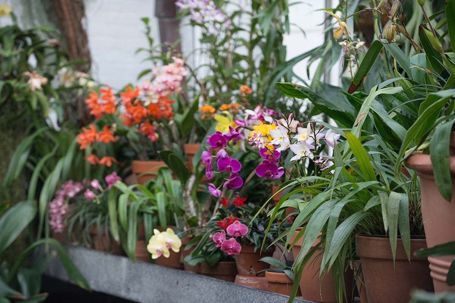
Physically, the small clay pot located at (280, 283) is about 0.12 meters in length.
When the small clay pot located at (280, 283) and the clay pot rim located at (386, 248) are compared by distance to the camera, the closer is the clay pot rim.
Between the potted plant located at (279, 276) and the yellow orchid flower located at (341, 27), the distance is 0.74 meters.
At full length, the clay pot rim located at (386, 248) measures close to 0.17 meters.
